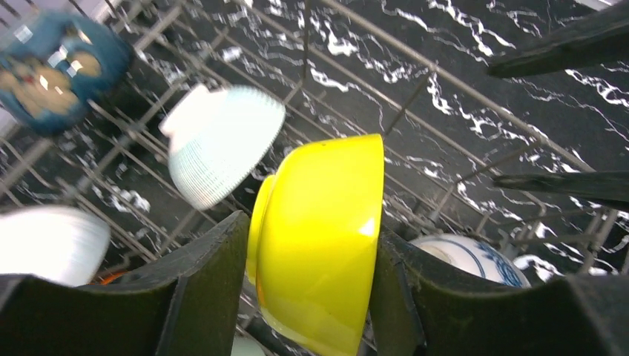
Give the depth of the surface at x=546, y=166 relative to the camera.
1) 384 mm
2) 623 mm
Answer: 1
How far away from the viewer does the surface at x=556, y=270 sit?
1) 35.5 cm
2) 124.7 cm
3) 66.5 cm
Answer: 1
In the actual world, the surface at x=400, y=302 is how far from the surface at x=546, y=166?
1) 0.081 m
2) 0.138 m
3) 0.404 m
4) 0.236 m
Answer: 3
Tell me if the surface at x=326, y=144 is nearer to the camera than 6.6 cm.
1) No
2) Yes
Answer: 1
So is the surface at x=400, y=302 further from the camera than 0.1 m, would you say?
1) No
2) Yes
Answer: 1
